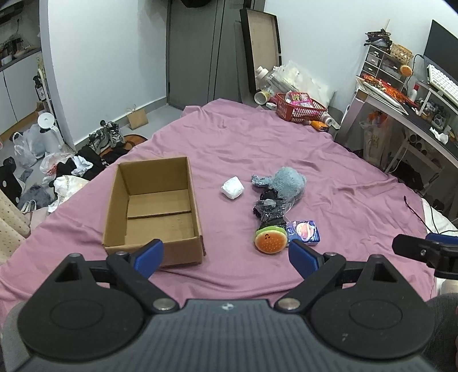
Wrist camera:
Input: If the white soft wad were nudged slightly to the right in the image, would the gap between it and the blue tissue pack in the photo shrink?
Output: yes
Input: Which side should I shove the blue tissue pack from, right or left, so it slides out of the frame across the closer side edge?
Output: left
